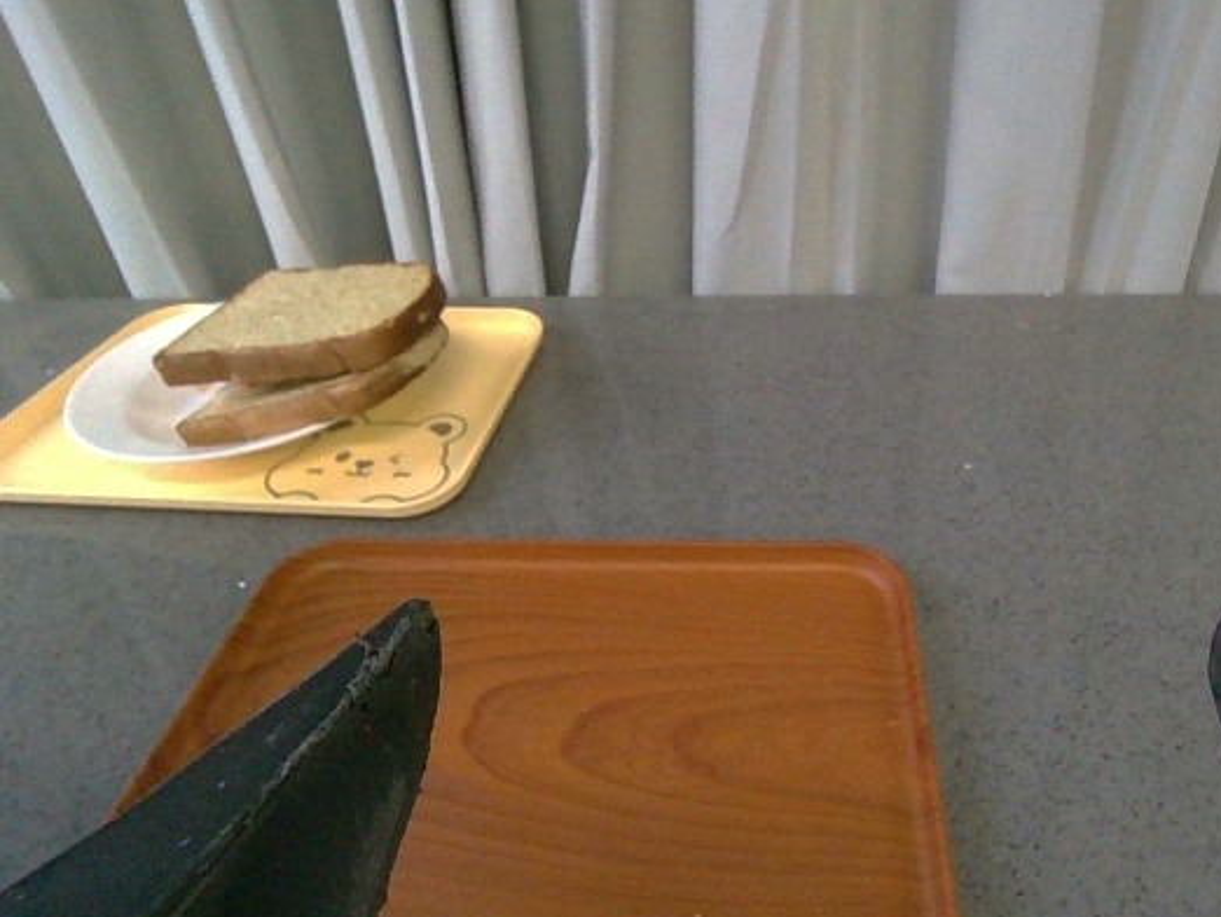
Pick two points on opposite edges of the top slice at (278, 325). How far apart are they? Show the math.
Physical size ≈ 14.6 cm
Edge pixels: (186, 332), (438, 315)
Size in the image = √((438 − 186)² + (332 − 315)²) = 253 px
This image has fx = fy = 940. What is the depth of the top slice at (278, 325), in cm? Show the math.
Depth = focal length × physical size ÷ size in the image = 940 × 14.6 ÷ 253 = 54.2 cm
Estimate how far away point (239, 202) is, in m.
0.715
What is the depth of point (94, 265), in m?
0.745
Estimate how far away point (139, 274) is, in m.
0.731
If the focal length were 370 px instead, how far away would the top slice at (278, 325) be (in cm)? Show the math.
Depth = focal length × physical size ÷ size in the image = 370 × 14.6 ÷ 253 = 21.4 cm
